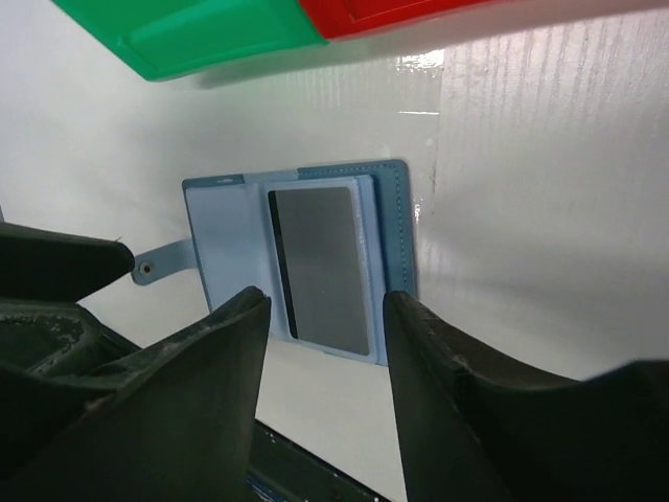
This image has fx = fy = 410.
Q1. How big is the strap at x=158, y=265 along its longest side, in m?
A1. Approx. 0.041 m.

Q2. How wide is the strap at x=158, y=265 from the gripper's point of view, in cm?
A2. Approx. 1.8 cm.

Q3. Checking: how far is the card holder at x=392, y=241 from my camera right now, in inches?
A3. Approx. 7.3 in.

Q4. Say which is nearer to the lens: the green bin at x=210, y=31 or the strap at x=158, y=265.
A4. The green bin.

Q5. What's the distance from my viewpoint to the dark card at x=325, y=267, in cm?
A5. Approx. 21.0 cm.

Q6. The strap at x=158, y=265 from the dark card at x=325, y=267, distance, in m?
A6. Approx. 0.109 m.

